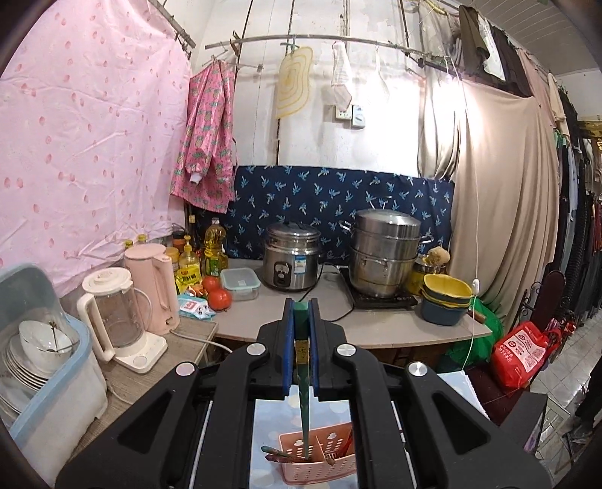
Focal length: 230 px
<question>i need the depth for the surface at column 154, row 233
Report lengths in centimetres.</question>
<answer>Estimated at 88.3 centimetres.</answer>
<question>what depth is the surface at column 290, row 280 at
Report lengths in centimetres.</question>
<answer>Around 93.0 centimetres.</answer>
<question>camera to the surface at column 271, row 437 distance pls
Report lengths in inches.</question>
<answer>It's about 14.2 inches away.</answer>
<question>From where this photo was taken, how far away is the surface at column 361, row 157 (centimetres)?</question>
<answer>Roughly 117.7 centimetres from the viewpoint.</answer>
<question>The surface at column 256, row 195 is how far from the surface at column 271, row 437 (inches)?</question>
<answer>Looks like 40.6 inches.</answer>
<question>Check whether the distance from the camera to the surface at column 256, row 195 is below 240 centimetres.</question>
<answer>yes</answer>
